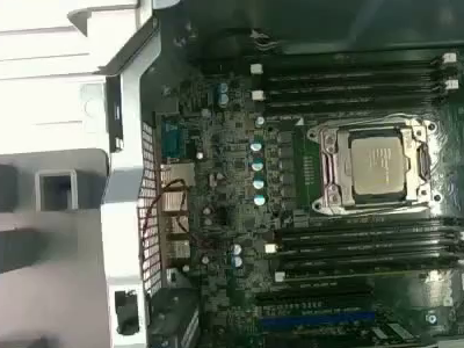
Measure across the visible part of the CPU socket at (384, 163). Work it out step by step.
Actual size ~ 8.6 cm
Endpoints: (321, 167), (431, 161)
Size in pixels = sqrt((431 - 321)**2 + (167 - 161)**2) = 110 px
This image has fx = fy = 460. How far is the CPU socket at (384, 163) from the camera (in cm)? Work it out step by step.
Distance from the camera = focal length * actual size / size in pixels = 460 * 8.6 / 110 = 36.0 cm
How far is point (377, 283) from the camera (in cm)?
35.6
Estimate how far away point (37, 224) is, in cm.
36.5
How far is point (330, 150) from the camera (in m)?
0.357
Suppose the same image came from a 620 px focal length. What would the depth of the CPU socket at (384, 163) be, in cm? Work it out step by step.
Distance from the camera = focal length * actual size / size in pixels = 620 * 8.6 / 110 = 48.5 cm
